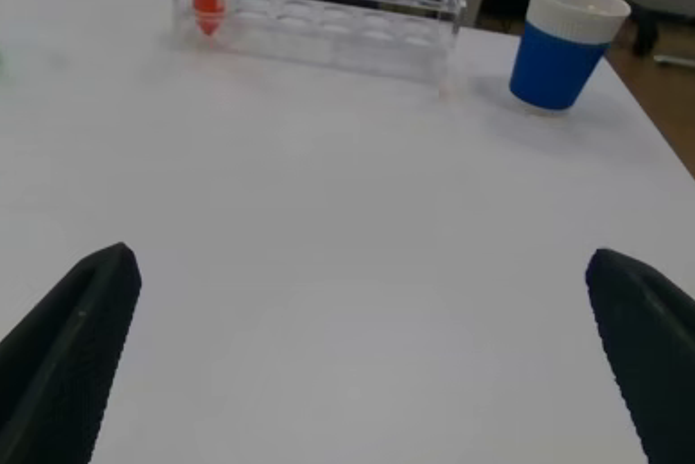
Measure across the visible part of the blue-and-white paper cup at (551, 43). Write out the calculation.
Actual size ≈ 6.2 cm
Endpoints: (524, 37), (601, 55)
Size in pixels = √((601 - 524)² + (55 - 37)²) = 79 px
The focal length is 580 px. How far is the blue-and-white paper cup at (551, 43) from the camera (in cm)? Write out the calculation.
Distance = focal length × actual size / size in pixels = 580 × 6.2 / 79 = 45.5 cm
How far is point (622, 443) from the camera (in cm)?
26.9
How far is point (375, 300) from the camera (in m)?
0.315
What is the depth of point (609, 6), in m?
0.471
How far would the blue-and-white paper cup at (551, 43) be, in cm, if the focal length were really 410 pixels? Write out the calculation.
Distance = focal length × actual size / size in pixels = 410 × 6.2 / 79 = 32.2 cm
